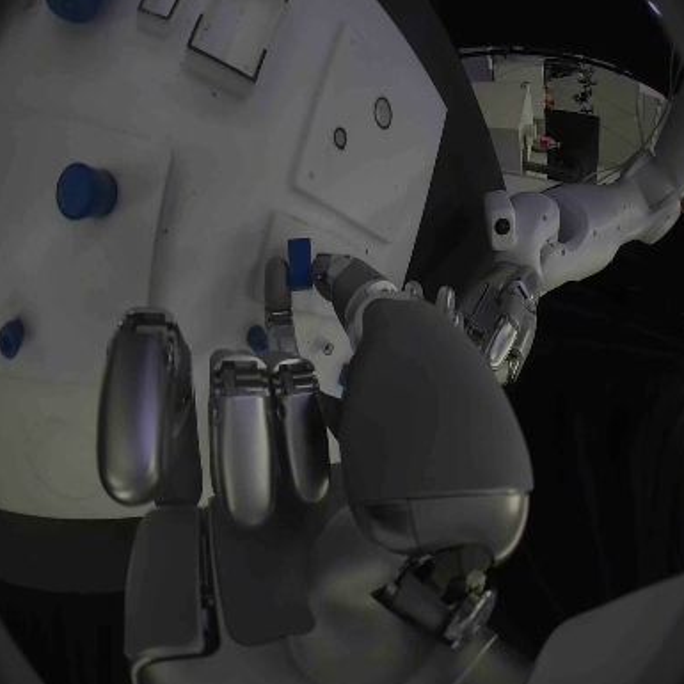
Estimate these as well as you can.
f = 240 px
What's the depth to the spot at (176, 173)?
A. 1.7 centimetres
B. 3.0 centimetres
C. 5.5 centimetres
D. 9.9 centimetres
D

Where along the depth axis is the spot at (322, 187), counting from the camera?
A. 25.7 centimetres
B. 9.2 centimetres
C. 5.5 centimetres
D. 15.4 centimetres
D

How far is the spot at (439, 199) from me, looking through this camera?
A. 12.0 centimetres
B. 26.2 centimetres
B

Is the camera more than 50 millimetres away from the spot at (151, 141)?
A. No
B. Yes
B

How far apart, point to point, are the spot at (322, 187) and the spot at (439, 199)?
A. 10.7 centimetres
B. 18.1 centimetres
B

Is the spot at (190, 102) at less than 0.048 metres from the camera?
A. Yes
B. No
B

